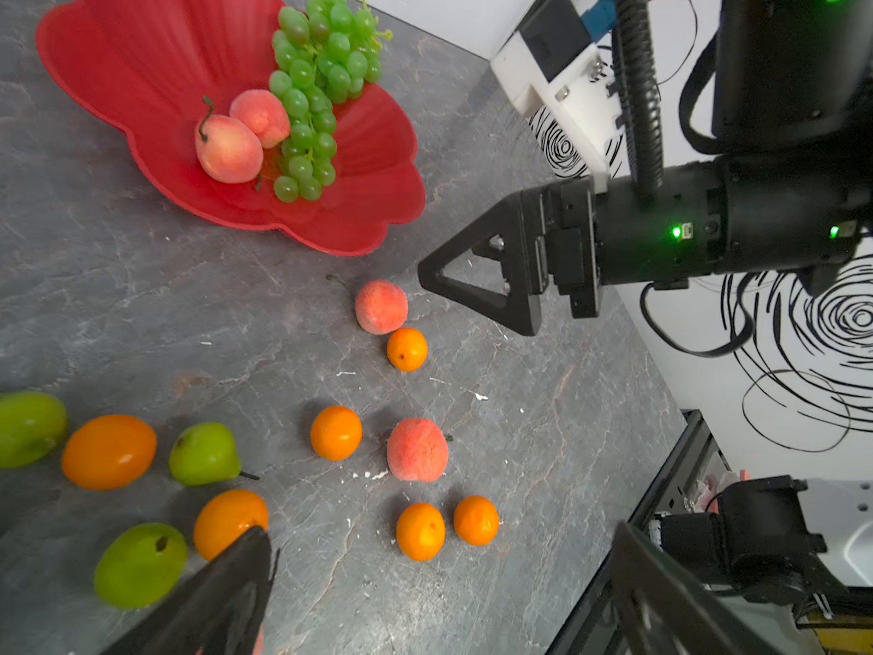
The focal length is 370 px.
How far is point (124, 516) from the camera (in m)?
0.179
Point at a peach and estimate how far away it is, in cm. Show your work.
Pixel: (419, 453)
Edges: (387, 450), (447, 450)
Apparent size = 447 − 387 = 60 px
Actual size ≈ 4.1 cm
Depth = focal length × actual size / apparent size = 370 × 4.1 / 60 = 25.3 cm
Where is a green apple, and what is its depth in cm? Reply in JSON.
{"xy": [15, 428], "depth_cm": 15.2}
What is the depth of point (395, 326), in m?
0.289
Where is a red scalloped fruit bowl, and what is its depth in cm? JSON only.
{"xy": [135, 58], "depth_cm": 25.2}
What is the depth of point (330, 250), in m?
0.249
